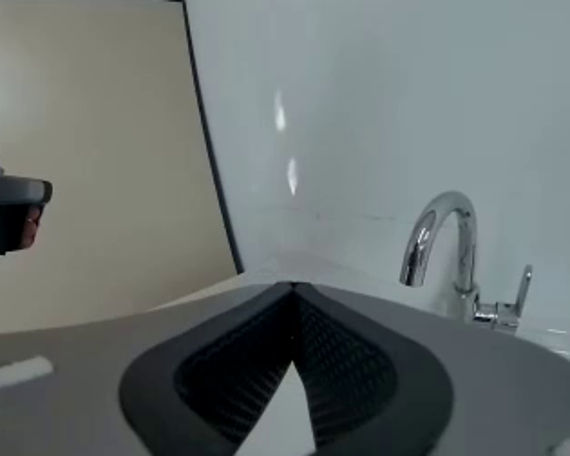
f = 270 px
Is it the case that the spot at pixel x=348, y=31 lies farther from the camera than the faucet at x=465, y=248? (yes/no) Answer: Yes
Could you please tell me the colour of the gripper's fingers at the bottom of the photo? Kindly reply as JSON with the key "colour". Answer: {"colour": "black"}
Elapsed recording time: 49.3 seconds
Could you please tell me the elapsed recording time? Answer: 49.3 seconds
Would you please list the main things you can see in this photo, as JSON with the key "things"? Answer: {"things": ["curved chrome faucet with a lever", "black gripper fingers", "glossy pale wall", "beige panel", "dark object at the left edge"]}
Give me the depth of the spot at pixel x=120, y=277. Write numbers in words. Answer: Eight hundred eleven millimetres
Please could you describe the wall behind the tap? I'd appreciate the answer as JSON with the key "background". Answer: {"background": "a glossy, pale wall with bright reflections"}
